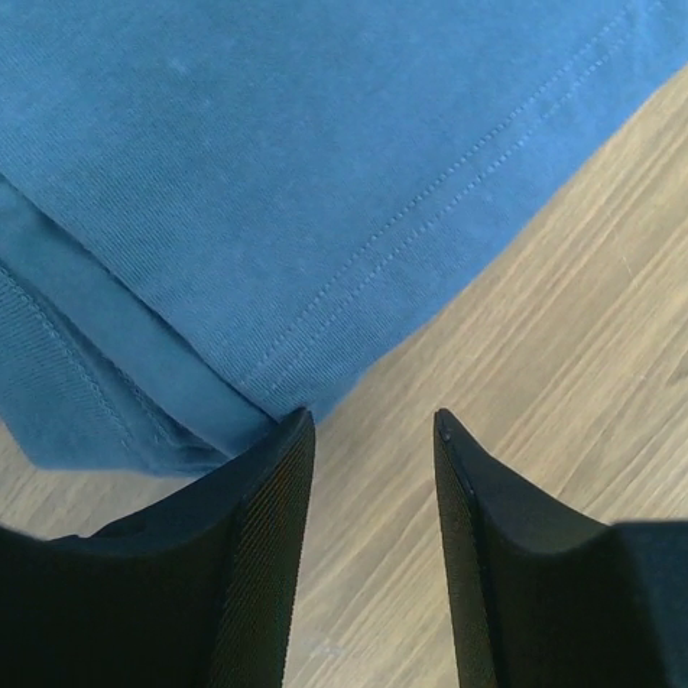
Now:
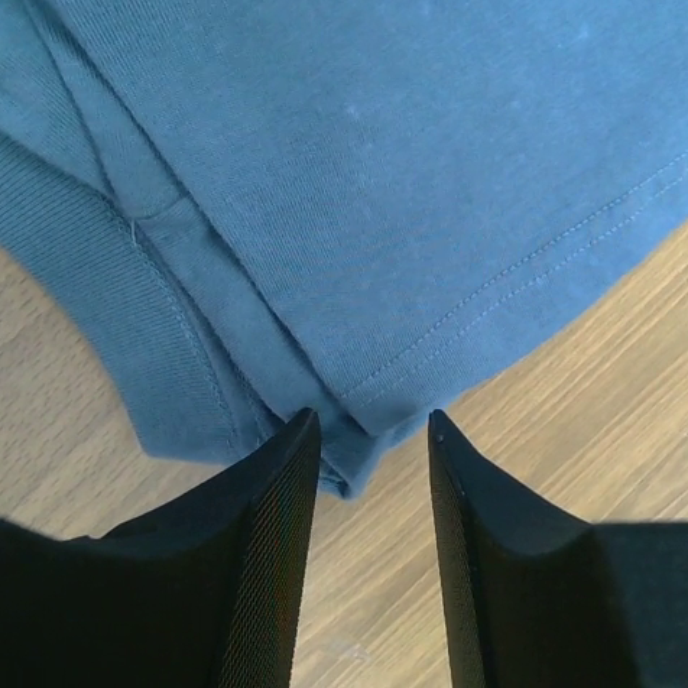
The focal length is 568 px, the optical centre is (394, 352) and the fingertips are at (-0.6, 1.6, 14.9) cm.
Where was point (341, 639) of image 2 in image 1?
[308, 636]
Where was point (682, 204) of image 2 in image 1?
[581, 123]
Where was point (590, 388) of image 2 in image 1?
[527, 339]
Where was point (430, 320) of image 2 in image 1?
[317, 283]
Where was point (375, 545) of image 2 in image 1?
[322, 534]
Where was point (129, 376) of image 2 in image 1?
out of view
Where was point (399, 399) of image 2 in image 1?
[306, 377]
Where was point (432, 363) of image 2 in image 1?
[331, 330]
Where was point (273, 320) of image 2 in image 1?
[141, 307]
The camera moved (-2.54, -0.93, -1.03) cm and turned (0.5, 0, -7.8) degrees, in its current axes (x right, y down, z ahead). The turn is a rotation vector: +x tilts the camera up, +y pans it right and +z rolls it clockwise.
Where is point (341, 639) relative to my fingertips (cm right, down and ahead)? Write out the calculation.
In image 1: (308, 636)
Lens distortion: small
Corrected for the turn = (308, 636) rotated by (-0.5, 0, 7.8) degrees = (269, 628)
Parallax in x = 269 − 341 = -72 px
Pixels from centre = 269 − 394 = -125 px
Depth = (focal length × move right − pixels from centre × move ahead) ÷ parallax = (568 × (-2.54) − (-125) × (-1.03)) ÷ (-72) = (-1442.72 − 128.75) ÷ (-72) = -1571.47 ÷ (-72) = 21.8 cm
Right of the camera = (x − centre x) × depth ÷ focal length = (341 − 394) × 21.8 ÷ 568 = -2.0 cm
Down from the camera = (y − centre y) × depth ÷ focal length = (639 − 352) × 21.8 ÷ 568 = 11.0 cm
From the fingertips = (right, down, depth) − fingertips = (-2.0, 11.0, 21.8) − (-0.6, 1.6, 14.9) = (-1.4, 9.4, 6.9) cm
Would closing now pinch that exact spot? no
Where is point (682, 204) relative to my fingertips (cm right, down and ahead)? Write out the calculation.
In image 1: (581, 123)
Lens distortion: small
Corrected for the turn = (581, 123) rotated by (-0.5, 0, 7.8) degrees = (609, 156)
Parallax in x = 609 − 682 = -73 px
Pixels from centre = 609 − 394 = 215 px
Depth = (focal length × move right − pixels from centre × move ahead) ÷ parallax = (568 × (-2.54) − 215 × (-1.03)) ÷ (-73) = (-1442.72 − (-221.45)) ÷ (-73) = -1221.27 ÷ (-73) = 16.7 cm
Right of the camera = (x − centre x) × depth ÷ focal length = (682 − 394) × 16.7 ÷ 568 = 8.5 cm
Down from the camera = (y − centre y) × depth ÷ focal length = (204 − 352) × 16.7 ÷ 568 = -4.4 cm
From the fingertips = (right, down, depth) − fingertips = (8.5, -4.4, 16.7) − (-0.6, 1.6, 14.9) = (9.1, -6.0, 1.8) cm
Would closing now pinch that exact spot? no
